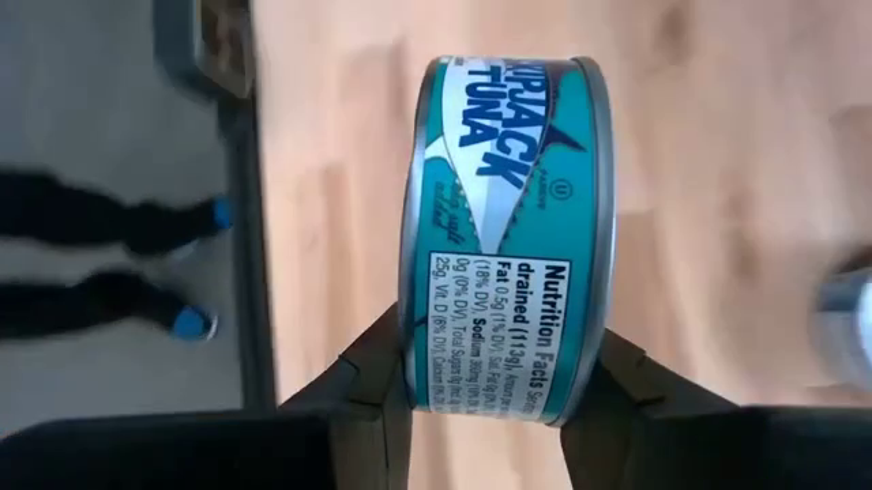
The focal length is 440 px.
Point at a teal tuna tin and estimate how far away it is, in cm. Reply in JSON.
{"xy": [504, 233], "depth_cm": 7.0}
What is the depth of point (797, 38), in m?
0.241
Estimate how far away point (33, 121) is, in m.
1.146
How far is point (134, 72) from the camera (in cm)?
111.7
